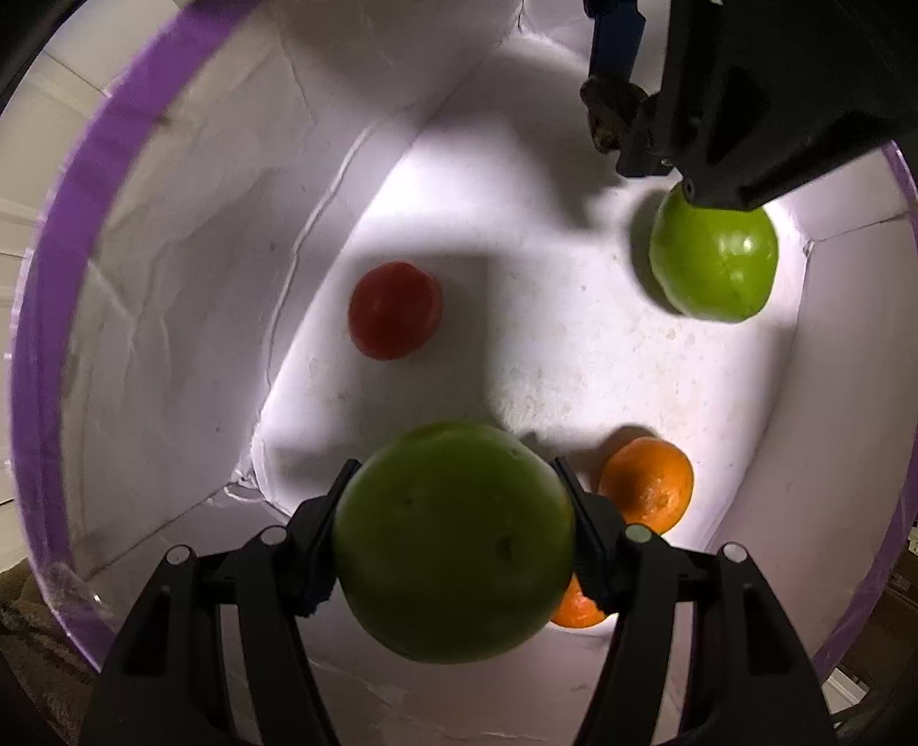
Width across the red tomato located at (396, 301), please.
It's about 1.3 inches across.
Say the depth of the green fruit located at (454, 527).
It's about 2.6 inches away.
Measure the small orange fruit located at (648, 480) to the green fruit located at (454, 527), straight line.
The distance is about 3.4 inches.
